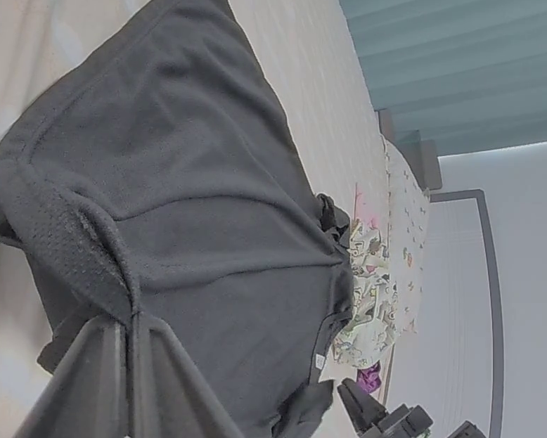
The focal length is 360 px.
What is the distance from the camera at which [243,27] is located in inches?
15.70

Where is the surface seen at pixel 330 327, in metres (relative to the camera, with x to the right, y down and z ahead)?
(0.099, 0.178, 0.638)

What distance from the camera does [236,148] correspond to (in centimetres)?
32.2

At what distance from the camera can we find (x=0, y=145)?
5.05 inches

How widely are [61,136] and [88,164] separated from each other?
0.022 m

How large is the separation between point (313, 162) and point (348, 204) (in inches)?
10.92

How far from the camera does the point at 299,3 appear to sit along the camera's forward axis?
669mm

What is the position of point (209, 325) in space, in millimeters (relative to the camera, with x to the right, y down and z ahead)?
(-47, 86, 296)

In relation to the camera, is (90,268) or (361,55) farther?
(361,55)

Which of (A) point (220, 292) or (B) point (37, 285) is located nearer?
(B) point (37, 285)

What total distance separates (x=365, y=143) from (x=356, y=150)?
20.5cm

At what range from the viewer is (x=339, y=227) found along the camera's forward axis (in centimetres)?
62.6

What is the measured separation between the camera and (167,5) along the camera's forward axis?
24.7cm

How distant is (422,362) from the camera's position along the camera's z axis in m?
1.546

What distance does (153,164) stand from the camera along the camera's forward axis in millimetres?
223

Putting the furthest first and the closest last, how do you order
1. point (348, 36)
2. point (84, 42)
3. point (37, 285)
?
point (348, 36)
point (84, 42)
point (37, 285)

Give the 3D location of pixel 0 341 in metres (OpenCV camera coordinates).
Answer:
(-0.117, 0.064, 0.135)

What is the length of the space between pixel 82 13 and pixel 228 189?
0.177 meters

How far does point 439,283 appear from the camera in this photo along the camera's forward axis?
1.729 meters

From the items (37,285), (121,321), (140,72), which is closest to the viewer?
(121,321)

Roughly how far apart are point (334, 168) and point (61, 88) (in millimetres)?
648

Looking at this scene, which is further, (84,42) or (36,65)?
(84,42)

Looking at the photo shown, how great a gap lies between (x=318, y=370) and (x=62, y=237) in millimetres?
569
